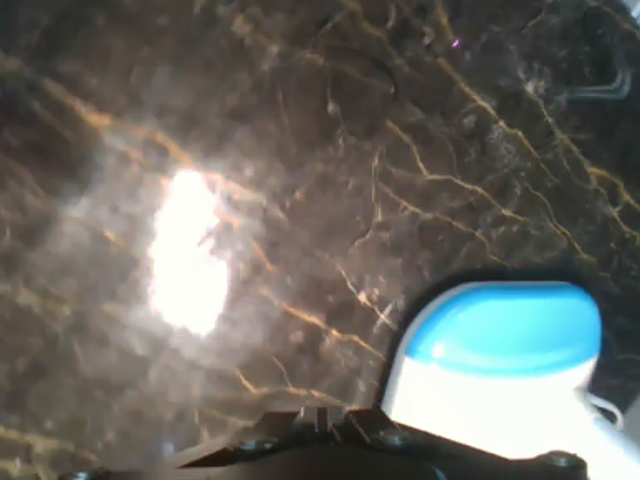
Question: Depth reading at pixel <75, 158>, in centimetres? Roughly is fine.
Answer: 30

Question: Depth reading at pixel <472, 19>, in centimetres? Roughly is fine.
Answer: 37

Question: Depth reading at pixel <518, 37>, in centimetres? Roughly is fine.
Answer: 38

